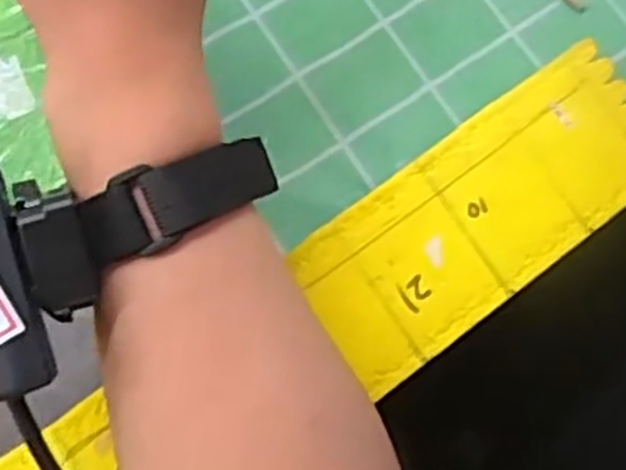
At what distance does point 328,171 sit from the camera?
1.216 feet

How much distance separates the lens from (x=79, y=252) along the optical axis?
26.4 cm

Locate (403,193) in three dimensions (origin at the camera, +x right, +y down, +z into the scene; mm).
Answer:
(37, -17, 335)

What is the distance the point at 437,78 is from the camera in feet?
1.216

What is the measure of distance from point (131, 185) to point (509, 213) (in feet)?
0.486

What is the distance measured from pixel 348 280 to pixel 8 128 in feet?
0.534

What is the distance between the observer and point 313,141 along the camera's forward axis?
374 millimetres

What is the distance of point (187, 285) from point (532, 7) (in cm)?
21.1

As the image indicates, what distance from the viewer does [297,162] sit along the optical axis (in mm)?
372

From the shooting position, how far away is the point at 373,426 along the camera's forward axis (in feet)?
0.975

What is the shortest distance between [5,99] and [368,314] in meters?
0.185

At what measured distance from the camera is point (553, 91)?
13.18 inches

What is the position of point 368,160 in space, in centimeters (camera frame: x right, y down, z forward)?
(2.5, -3.3, 36.9)

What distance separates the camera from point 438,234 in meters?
0.332

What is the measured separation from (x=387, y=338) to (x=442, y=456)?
156mm

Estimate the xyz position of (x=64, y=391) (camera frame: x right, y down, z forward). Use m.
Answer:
(-0.097, 0.061, 0.371)

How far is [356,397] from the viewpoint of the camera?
29.9 centimetres

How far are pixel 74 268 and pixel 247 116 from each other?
0.137 metres
